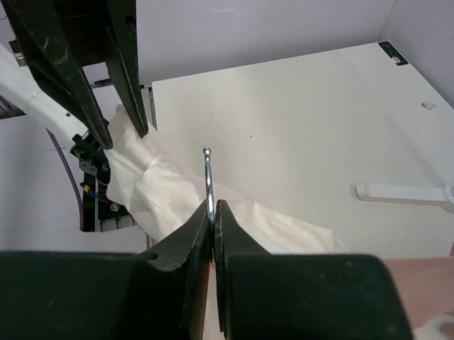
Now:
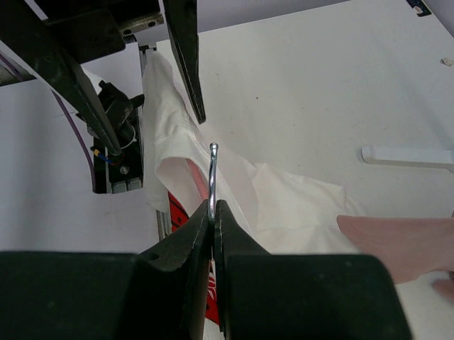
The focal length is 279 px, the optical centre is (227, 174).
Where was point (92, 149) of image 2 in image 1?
[82, 185]
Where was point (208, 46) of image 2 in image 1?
[202, 86]
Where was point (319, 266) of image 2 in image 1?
on the gripper
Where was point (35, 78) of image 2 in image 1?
[25, 114]
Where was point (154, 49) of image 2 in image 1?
[150, 89]
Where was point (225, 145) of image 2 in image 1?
[218, 181]
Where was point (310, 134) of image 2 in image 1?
[304, 172]
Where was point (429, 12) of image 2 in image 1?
[406, 62]
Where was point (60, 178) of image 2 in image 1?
[45, 215]
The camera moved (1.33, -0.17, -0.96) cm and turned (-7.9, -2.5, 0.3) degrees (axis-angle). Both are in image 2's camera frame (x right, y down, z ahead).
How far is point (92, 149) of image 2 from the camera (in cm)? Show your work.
In image 1: (82, 185)
Lens distortion: small
Without the rotation = (82, 185) rotated by (7.9, 2.5, -0.3) degrees = (97, 147)
Shift in x = 97 - 92 = 5 px, too small to triangulate
Depth by eye ≈ 58.2 cm
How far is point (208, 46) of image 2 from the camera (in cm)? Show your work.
In image 1: (202, 86)
Lens distortion: small
Without the rotation = (202, 86) rotated by (7.9, 2.5, -0.3) degrees = (213, 42)
Shift in x = 213 - 208 = 5 px, too small to triangulate
Depth by eye ≈ 70.3 cm
